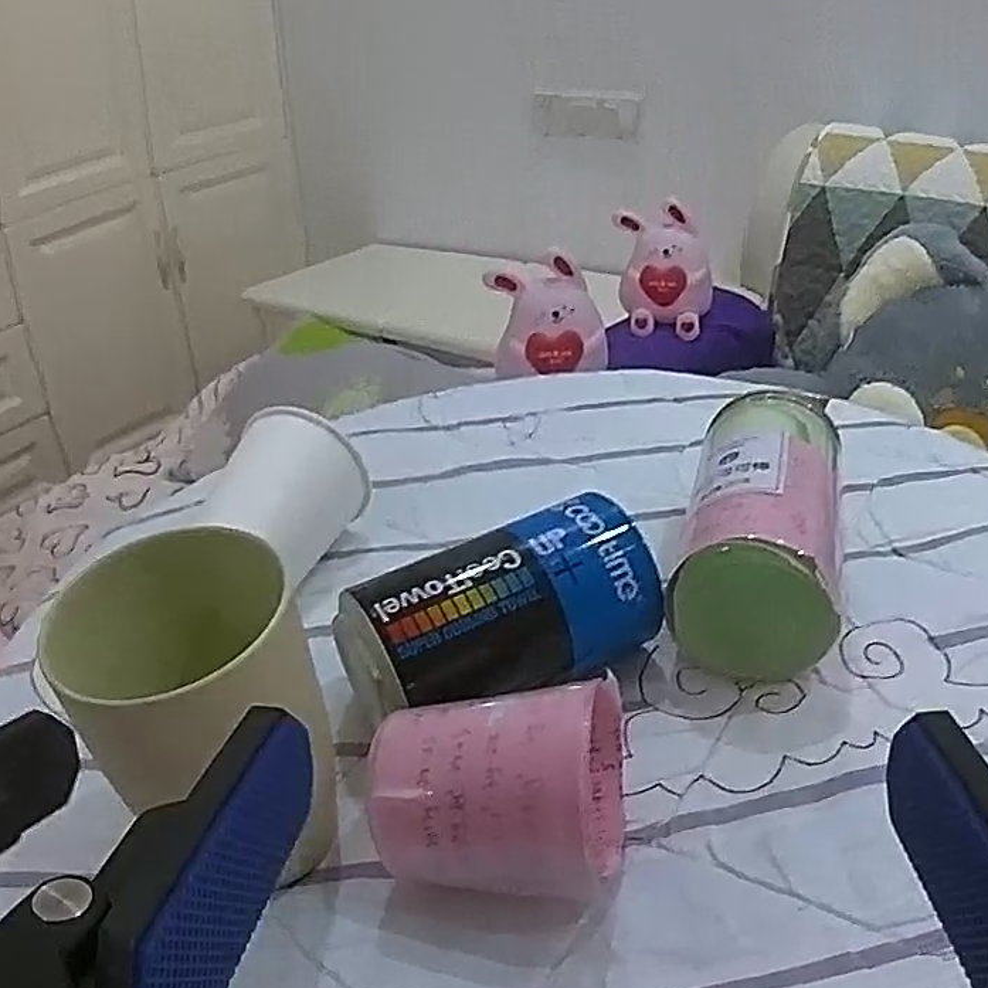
[request] Which would be the incorrect pick if the instruction was 'take the one on the left in this view', the pink cup at (486, 793) or the pale green cup at (180, 632)?
[reply] the pink cup
[request] In a swap of the pink-green can at (754, 581) and the blue-black CoolTowel can at (542, 600), is the pink-green can at (754, 581)'s trip across the image toward the left or right?
[reply] left
[request] If someone said the pale green cup at (180, 632) is to the right of the pink cup at (486, 793) in this photo, would they be right?
[reply] no
[request] For a vector drawn from the blue-black CoolTowel can at (542, 600) to the pink-green can at (754, 581) in image coordinates, does its horizontal component point right or left?
[reply] right
